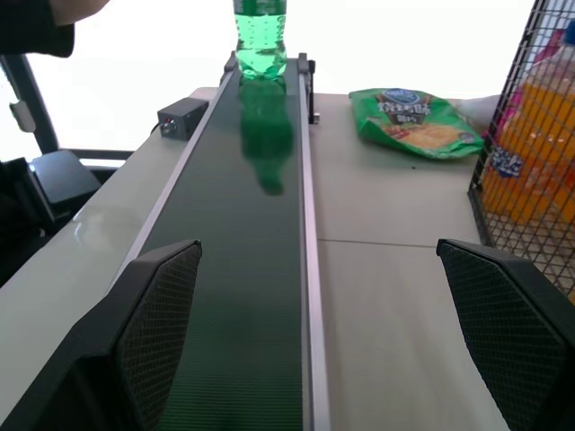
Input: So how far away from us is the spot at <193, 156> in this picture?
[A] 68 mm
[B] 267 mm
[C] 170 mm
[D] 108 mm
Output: B
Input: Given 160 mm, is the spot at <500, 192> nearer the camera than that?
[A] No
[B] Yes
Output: A
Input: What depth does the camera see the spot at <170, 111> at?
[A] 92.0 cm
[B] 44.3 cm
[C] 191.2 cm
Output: B
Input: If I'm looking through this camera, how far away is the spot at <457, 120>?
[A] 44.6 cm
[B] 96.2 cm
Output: A
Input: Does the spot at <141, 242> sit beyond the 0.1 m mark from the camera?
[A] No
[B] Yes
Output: B
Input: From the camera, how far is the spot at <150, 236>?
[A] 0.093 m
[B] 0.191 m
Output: B
